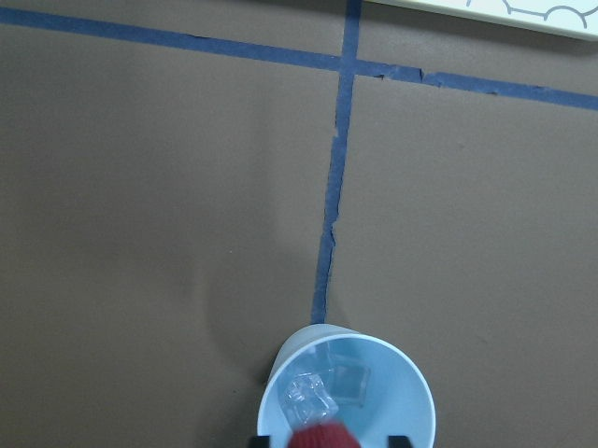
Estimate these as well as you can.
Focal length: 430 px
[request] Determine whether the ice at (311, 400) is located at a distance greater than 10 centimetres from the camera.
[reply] yep
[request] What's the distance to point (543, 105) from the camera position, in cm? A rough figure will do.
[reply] 29 centimetres
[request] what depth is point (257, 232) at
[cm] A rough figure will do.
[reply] 27 centimetres
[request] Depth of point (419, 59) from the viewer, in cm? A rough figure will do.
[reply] 28 centimetres
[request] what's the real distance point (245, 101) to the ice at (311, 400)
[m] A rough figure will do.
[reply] 0.18 metres
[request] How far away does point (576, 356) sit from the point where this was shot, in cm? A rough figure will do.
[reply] 28 centimetres
